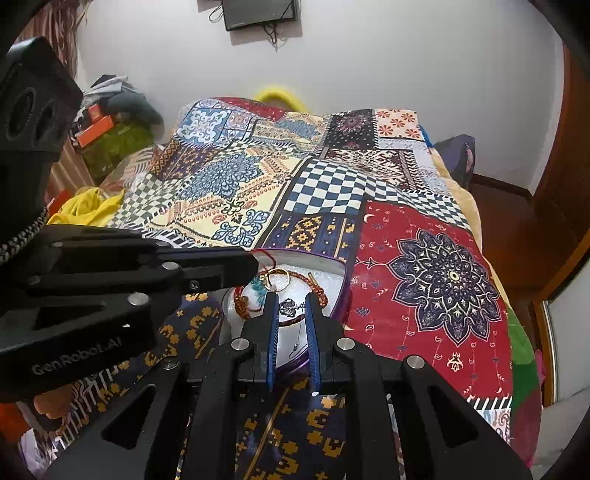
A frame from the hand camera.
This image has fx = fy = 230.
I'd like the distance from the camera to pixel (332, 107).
The camera is separated from pixel (332, 107) by 113.7 cm.
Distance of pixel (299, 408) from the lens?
Looking through the camera, pixel (299, 408) is about 11.1 cm away.
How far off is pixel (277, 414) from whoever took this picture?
From where the picture was taken, pixel (277, 414) is about 11.0 cm away.
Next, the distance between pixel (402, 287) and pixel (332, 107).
Measured in 3D, the distance from pixel (402, 287) to pixel (332, 107) is 129.2 cm.
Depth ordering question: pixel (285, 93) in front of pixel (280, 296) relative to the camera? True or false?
False
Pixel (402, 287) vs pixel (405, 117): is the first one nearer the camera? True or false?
True
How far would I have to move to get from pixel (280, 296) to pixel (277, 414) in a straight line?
The distance of pixel (280, 296) from pixel (277, 414) is about 8.2 cm.
